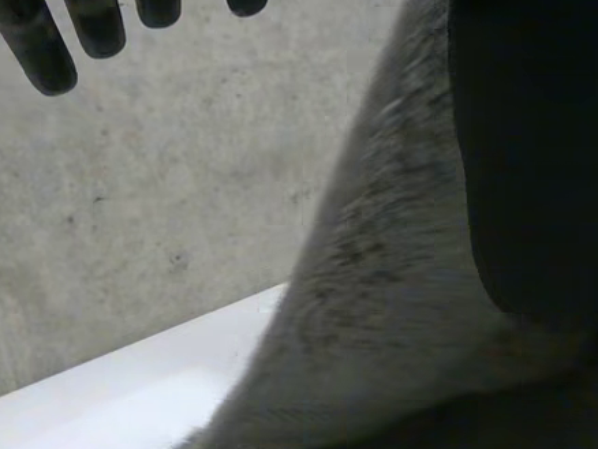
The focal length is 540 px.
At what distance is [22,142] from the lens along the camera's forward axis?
1.771 feet

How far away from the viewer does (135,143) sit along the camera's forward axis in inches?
24.38

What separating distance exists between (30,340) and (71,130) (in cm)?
22.8

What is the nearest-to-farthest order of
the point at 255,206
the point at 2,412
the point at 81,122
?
the point at 2,412
the point at 81,122
the point at 255,206

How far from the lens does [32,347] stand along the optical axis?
53.3 centimetres

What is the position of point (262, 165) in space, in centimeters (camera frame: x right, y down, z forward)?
(-5.0, -8.1, 73.5)

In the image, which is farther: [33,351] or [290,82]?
[290,82]

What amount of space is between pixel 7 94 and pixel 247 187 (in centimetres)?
31.0

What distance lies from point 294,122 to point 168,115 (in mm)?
200

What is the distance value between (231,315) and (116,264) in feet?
0.479

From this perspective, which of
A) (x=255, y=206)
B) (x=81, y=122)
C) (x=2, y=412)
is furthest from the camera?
(x=255, y=206)

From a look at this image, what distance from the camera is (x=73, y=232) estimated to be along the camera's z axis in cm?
56.7

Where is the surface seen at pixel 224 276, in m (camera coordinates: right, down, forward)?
(-0.096, 0.066, 0.685)

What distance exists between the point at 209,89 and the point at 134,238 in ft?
0.724

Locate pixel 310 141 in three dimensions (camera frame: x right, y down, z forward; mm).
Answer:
(16, -124, 794)

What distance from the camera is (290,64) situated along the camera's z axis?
77.9 centimetres

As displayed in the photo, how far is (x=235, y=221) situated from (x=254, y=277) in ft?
0.260

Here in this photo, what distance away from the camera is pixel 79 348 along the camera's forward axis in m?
0.562

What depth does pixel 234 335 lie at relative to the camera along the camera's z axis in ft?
1.855

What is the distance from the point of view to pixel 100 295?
0.581 m

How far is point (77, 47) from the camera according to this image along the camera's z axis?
1.901 ft

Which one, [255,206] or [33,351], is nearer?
[33,351]
